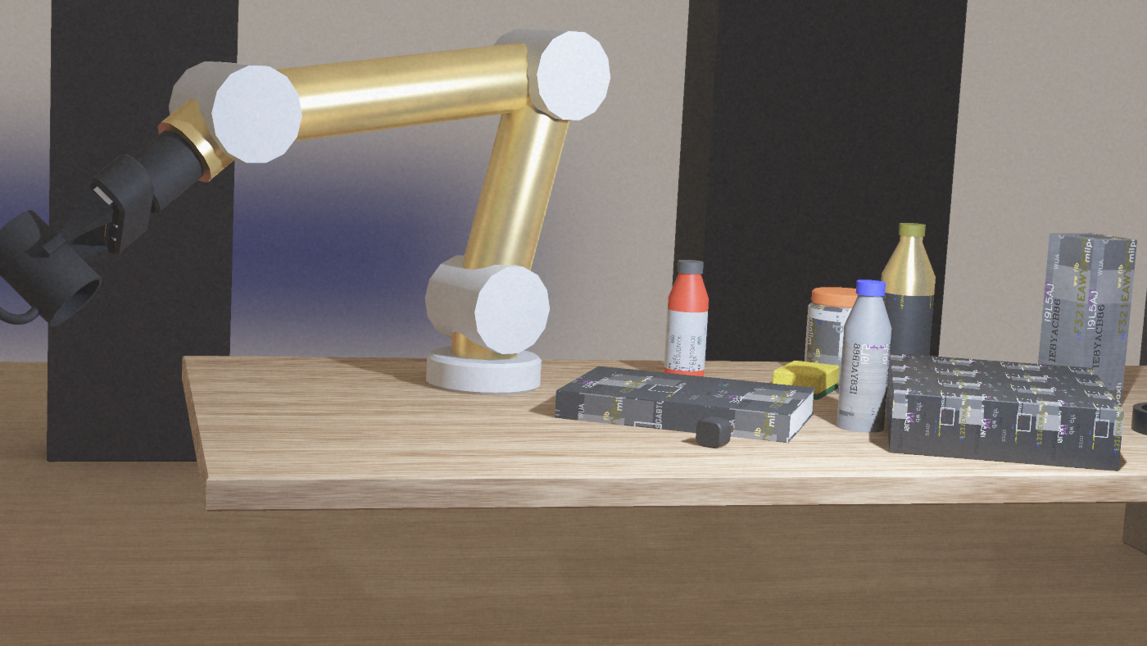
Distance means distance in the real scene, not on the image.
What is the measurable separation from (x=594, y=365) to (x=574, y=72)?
396 mm

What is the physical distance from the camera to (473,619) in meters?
3.664

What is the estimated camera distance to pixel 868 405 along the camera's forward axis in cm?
194.9

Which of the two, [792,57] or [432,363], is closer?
[432,363]

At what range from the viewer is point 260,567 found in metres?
3.938

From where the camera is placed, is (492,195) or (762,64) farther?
(762,64)

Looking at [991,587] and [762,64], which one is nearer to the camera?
[991,587]

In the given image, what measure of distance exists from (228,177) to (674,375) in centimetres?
290.8

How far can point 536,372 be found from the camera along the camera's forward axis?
2.082 meters

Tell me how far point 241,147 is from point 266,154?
2.8cm

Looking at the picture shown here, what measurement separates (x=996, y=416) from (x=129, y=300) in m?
3.302

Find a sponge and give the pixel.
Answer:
(809, 376)

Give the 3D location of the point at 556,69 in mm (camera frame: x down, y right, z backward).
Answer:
(-276, -18, -2038)

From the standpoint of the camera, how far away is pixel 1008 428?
183.8 centimetres

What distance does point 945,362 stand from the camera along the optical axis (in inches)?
80.74

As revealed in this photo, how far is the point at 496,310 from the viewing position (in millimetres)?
2041

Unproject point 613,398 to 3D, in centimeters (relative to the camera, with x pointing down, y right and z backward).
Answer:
(7.7, 4.1, -192.6)

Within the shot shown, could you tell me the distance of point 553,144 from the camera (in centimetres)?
207.1
